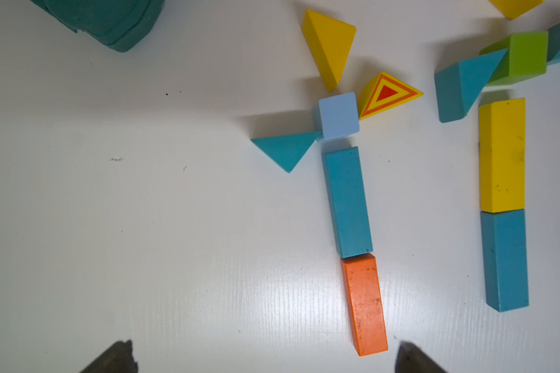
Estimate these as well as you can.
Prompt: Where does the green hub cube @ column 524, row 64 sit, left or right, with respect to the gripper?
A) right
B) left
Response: A

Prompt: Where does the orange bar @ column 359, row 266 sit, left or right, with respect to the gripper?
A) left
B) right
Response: B

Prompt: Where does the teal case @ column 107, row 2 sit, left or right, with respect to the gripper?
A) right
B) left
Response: B

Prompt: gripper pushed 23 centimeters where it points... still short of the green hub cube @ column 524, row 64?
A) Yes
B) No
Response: B

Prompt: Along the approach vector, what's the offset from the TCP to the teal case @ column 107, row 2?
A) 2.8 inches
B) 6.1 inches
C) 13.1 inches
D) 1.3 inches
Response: B

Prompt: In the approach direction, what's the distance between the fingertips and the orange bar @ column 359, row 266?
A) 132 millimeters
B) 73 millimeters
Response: A

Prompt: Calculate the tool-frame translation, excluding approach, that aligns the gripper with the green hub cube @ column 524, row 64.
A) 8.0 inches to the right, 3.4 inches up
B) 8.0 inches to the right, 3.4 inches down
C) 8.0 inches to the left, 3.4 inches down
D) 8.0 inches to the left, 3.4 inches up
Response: A

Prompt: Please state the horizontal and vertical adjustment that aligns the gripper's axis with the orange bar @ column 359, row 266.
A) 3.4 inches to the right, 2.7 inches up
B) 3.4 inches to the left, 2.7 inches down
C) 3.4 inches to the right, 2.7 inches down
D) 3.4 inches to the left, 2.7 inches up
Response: C

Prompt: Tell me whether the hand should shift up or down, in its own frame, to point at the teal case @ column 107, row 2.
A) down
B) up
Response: B

